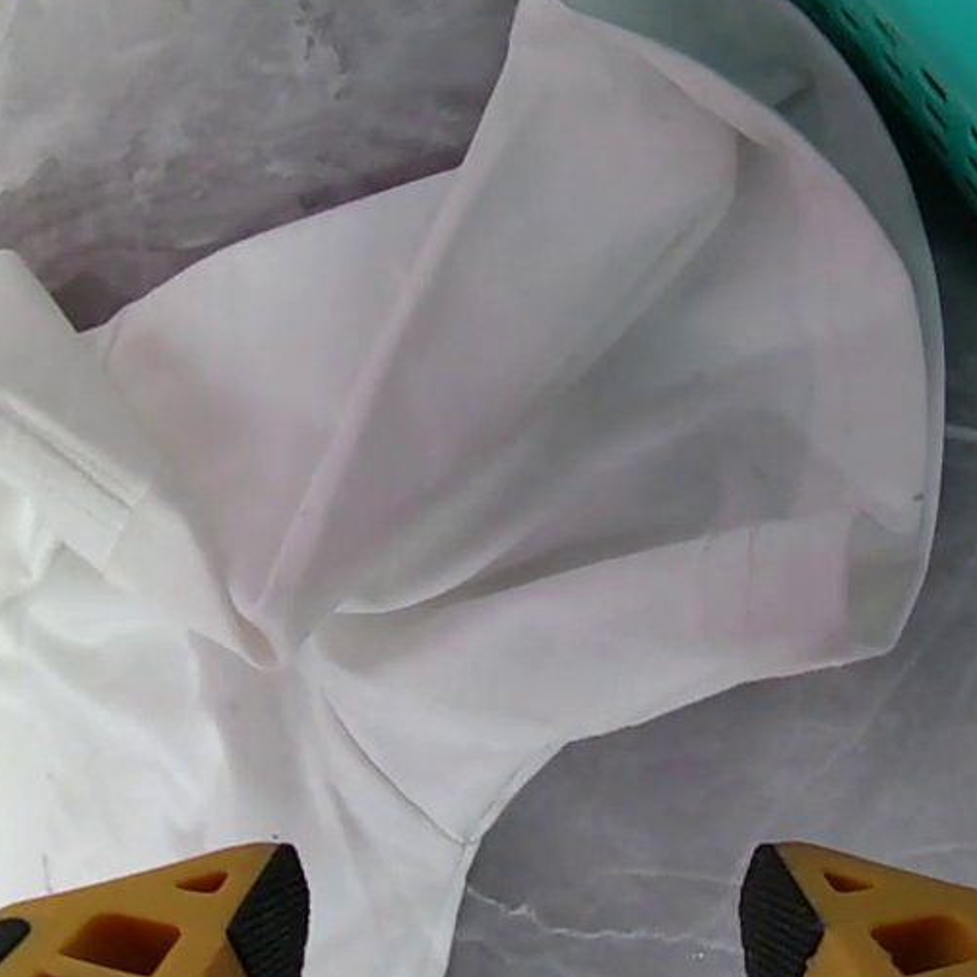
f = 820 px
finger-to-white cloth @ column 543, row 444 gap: 7.8 cm
